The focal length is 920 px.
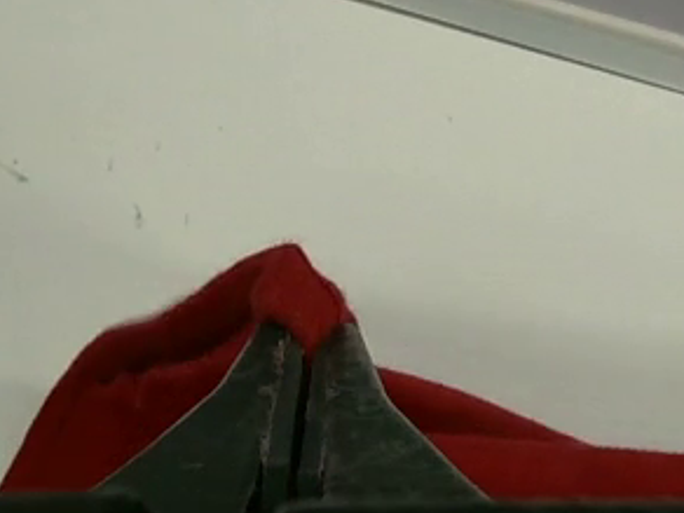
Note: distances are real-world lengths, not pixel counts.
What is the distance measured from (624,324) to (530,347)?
0.142 feet

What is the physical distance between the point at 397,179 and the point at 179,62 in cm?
11.0

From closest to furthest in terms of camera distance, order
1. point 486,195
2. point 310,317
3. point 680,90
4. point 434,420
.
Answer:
point 310,317 → point 434,420 → point 486,195 → point 680,90

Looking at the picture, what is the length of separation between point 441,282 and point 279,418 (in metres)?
0.277

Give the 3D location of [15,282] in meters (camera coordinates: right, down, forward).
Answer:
(-0.125, 0.010, 0.352)

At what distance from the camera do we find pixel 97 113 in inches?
15.31

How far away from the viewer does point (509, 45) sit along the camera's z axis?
1.421ft

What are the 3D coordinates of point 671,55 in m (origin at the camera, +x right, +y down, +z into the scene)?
(0.163, -0.099, 0.447)

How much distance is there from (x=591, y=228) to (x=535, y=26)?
4.42 inches

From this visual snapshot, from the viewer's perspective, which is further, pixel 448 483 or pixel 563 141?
pixel 563 141

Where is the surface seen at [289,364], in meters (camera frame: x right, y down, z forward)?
(-0.007, 0.014, 0.123)

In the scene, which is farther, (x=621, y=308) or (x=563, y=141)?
(x=563, y=141)

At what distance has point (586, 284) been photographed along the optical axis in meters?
0.384

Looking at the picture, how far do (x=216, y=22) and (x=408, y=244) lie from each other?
0.137 meters

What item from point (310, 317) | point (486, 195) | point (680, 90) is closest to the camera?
point (310, 317)

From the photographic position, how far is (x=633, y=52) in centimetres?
44.5

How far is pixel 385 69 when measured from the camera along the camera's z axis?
1.369ft

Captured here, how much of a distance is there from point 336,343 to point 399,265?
0.802 ft

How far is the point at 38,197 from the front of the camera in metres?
0.369

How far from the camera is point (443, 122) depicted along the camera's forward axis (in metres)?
0.409

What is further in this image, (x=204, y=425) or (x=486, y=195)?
(x=486, y=195)

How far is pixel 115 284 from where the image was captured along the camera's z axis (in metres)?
0.357

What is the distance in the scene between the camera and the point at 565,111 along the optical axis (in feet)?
1.380
